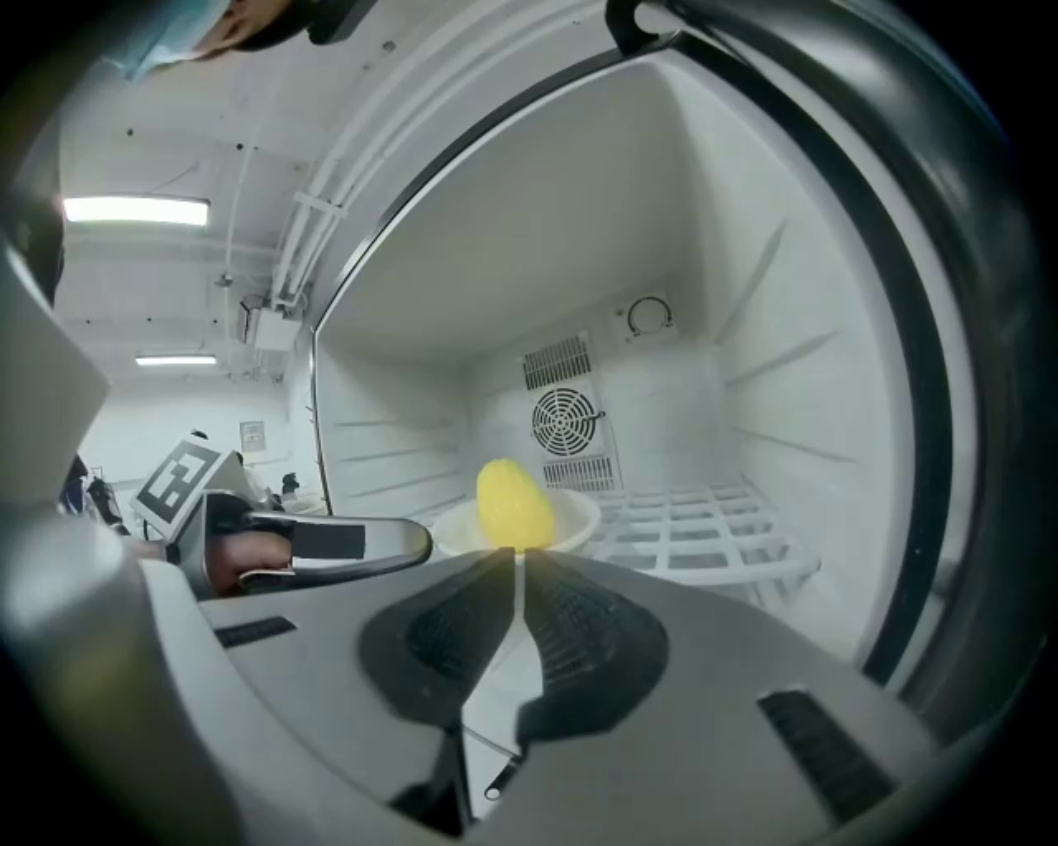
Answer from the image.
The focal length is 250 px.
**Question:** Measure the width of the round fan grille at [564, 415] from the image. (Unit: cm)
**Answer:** 7.7 centimetres.

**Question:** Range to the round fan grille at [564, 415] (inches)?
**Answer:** 11.5 inches.

